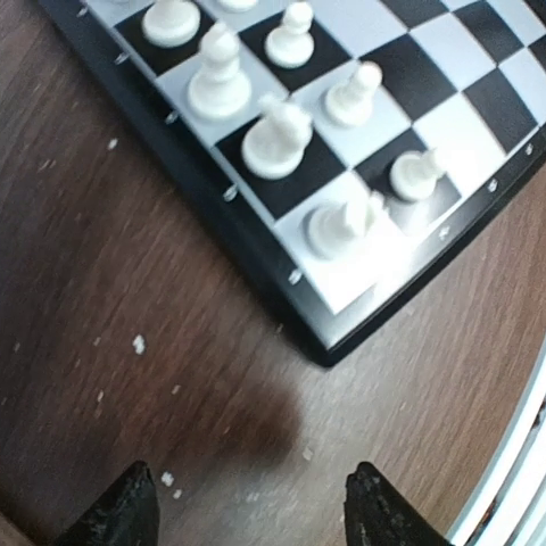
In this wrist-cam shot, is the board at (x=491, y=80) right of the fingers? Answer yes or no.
yes
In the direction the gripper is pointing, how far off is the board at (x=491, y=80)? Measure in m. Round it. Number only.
0.08
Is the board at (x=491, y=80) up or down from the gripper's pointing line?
up
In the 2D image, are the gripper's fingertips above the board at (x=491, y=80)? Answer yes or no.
no
